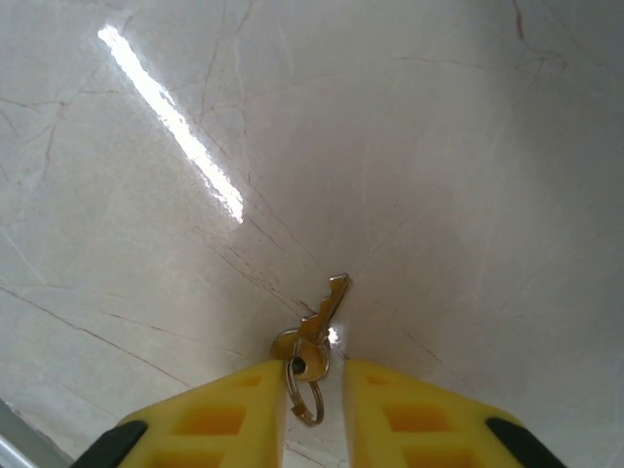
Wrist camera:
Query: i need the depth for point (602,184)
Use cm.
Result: Roughly 7.1 cm.
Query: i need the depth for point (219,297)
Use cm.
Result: Roughly 8.8 cm.
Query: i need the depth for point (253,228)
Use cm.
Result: Roughly 8.1 cm.
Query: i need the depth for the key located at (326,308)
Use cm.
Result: Roughly 8.6 cm.
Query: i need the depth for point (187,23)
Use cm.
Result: Roughly 6.8 cm.
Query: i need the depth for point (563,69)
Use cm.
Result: Roughly 6.5 cm.
